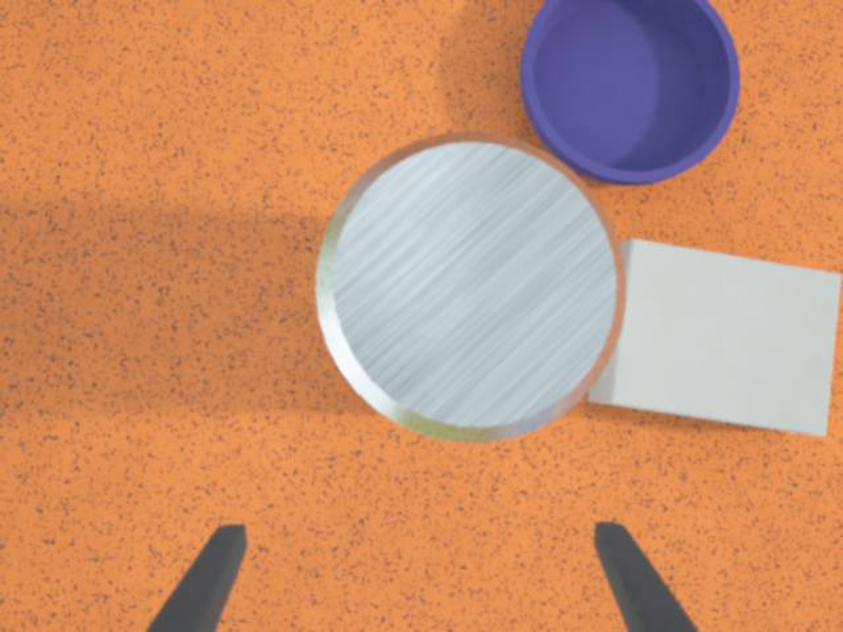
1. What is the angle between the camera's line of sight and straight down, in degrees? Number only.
7
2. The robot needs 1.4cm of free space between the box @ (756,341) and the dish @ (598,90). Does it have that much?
yep
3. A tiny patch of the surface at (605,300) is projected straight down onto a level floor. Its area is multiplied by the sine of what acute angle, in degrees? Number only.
90
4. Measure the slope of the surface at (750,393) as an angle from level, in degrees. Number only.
0
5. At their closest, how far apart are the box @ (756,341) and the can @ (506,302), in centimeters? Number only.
2.9
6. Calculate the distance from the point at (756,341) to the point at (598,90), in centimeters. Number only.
11.6
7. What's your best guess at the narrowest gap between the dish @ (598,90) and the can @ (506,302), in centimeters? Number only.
4.2
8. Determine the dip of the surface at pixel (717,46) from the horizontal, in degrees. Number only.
84
